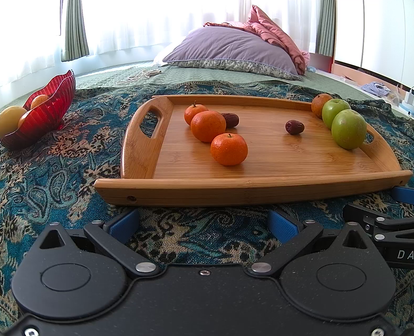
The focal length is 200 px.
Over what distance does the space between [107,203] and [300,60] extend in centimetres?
109.4

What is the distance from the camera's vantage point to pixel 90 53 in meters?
1.29

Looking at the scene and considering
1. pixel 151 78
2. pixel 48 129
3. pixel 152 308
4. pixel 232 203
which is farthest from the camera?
pixel 151 78

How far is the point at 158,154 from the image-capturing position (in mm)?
210

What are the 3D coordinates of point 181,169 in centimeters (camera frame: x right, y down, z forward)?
(-2.5, 0.1, 19.4)

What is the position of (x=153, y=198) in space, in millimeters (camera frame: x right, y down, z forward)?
(-41, 24, 148)

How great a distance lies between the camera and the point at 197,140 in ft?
0.78

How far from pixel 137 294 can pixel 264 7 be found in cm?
189.5

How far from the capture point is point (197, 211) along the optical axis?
15.7 centimetres

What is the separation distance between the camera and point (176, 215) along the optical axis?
6.02 inches

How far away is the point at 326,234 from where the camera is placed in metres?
0.08

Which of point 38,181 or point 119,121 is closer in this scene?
point 38,181

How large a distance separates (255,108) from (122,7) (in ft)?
5.34

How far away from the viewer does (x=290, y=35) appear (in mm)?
1317

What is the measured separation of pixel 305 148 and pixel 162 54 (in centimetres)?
106.7

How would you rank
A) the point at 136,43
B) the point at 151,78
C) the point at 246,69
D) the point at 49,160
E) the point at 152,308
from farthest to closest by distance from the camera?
1. the point at 136,43
2. the point at 246,69
3. the point at 151,78
4. the point at 49,160
5. the point at 152,308

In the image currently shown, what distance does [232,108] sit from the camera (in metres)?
0.34

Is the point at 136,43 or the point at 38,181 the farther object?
the point at 136,43

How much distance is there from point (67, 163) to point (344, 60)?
1.85m

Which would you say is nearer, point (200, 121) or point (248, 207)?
point (248, 207)

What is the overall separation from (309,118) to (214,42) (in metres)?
0.76

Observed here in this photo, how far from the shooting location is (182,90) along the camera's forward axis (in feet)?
1.38

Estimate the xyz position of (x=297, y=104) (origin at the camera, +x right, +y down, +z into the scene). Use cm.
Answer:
(18.3, -12.9, 35.5)
